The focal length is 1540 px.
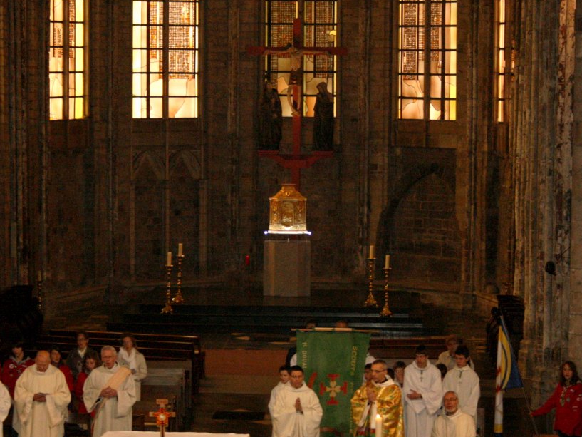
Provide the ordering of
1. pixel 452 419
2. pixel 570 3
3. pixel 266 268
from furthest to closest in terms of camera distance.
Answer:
pixel 266 268, pixel 570 3, pixel 452 419

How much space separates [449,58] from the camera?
33784 mm

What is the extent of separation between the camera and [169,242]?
34399 mm

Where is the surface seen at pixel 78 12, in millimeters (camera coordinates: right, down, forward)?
(-4565, -4429, 33087)

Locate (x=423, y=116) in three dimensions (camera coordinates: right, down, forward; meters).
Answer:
(2.92, -2.25, 34.13)

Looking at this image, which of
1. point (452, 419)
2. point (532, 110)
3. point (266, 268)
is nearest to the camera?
point (452, 419)

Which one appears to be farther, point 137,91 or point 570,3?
point 137,91

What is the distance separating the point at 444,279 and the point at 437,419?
18042mm

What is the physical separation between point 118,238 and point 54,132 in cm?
286

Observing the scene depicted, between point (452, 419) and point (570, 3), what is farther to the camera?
point (570, 3)

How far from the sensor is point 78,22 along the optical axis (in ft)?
108

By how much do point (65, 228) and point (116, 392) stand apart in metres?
14.3

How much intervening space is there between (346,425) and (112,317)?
542 inches

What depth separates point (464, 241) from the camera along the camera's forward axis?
32.7m

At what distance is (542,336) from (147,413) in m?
7.40

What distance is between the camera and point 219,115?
34.6 metres

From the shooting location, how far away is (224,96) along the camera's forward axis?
113ft

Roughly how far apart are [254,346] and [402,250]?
25.2 feet

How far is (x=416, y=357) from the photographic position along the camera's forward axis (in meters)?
18.7

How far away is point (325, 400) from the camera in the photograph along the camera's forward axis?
18247mm

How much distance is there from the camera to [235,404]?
22.9 meters

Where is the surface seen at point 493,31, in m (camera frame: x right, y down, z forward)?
(4.21, -3.90, 32.25)

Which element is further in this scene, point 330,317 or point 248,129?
point 248,129
